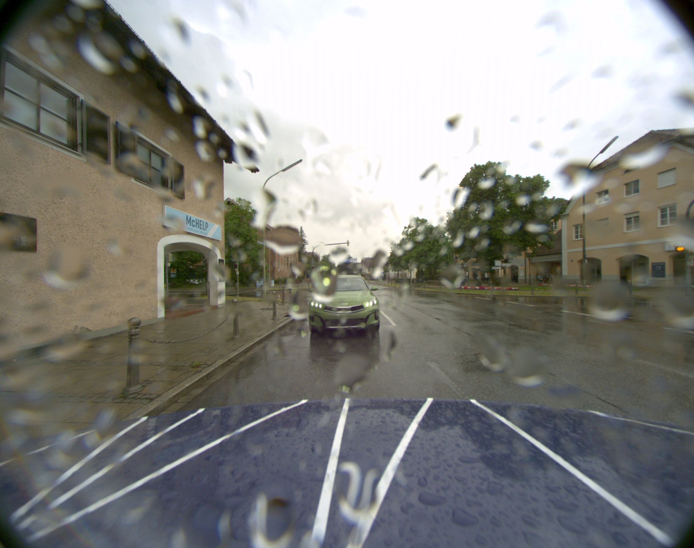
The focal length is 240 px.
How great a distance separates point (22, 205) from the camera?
425cm

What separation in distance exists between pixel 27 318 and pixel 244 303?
9.08m

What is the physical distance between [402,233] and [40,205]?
56.2m

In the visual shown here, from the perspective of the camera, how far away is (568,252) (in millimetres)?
27057

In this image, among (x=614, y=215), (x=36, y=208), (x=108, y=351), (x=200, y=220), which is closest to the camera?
(x=36, y=208)

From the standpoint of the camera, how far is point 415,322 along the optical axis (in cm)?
796

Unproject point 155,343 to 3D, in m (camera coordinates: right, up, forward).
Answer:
(-4.52, -1.56, 5.71)

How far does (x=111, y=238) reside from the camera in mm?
5798

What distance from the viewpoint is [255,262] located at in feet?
110

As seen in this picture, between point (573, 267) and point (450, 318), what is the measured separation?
27.5m

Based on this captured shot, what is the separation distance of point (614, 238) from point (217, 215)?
32626mm

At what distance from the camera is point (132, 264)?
20.7 ft

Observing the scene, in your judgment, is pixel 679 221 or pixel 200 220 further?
pixel 679 221

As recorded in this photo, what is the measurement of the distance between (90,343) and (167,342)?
1.43 metres

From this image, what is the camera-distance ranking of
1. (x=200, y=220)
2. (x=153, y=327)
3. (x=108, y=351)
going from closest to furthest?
(x=108, y=351) < (x=153, y=327) < (x=200, y=220)

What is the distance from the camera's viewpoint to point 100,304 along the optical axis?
5530mm

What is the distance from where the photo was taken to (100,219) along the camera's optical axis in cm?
553

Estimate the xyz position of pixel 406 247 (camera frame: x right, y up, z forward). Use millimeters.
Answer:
(13654, 6984, 57497)

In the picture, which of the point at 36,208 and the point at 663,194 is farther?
the point at 663,194

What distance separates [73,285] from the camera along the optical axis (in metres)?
5.01

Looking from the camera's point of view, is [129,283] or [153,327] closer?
[129,283]

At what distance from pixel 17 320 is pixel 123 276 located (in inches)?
80.4

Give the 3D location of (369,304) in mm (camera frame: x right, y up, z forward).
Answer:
(503, -677, 5920)
